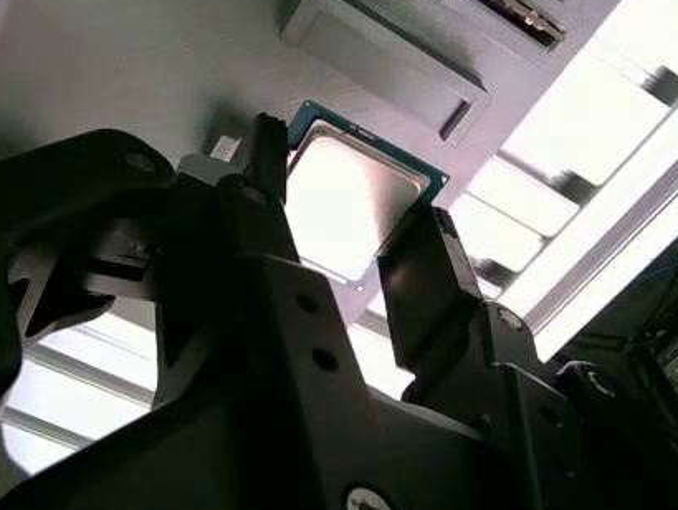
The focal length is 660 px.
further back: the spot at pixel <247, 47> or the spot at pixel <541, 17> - The spot at pixel <247, 47>
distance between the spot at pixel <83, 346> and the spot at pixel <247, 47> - 13.7 centimetres
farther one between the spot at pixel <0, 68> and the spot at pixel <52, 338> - The spot at pixel <52, 338>
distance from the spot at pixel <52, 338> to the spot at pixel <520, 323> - 18.7 centimetres
